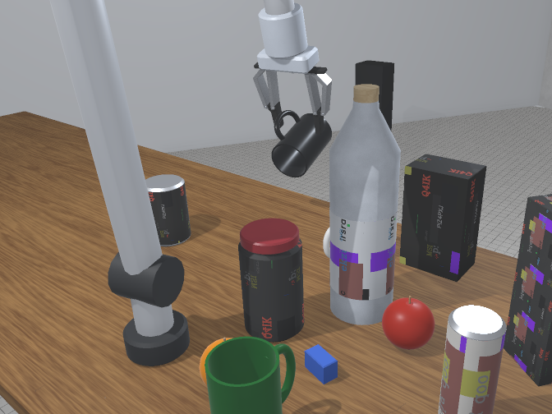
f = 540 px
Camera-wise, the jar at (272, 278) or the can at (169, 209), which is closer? The jar
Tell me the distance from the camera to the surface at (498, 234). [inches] 102.3 in
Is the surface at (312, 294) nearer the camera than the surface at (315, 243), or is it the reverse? The surface at (312, 294)
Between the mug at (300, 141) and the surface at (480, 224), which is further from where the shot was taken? The surface at (480, 224)
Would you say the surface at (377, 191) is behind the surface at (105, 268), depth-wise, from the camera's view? No
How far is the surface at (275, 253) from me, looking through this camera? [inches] 25.2 in
